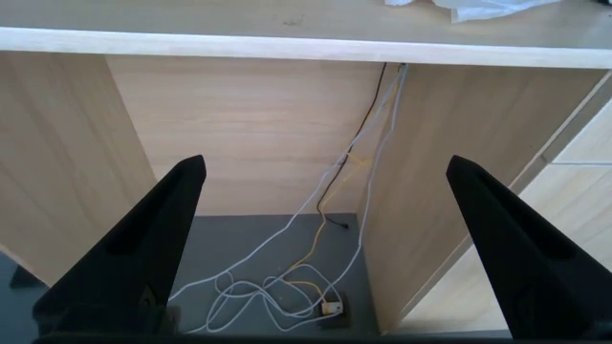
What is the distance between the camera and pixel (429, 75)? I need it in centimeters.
About 71cm.
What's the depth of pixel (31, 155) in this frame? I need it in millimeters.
Roughly 561mm.
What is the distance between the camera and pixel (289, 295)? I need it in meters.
Roughly 1.11m.
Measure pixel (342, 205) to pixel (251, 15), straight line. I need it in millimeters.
That's roughly 1044mm.
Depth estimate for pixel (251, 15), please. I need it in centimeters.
Maybe 29cm.
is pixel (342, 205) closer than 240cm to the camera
Yes.
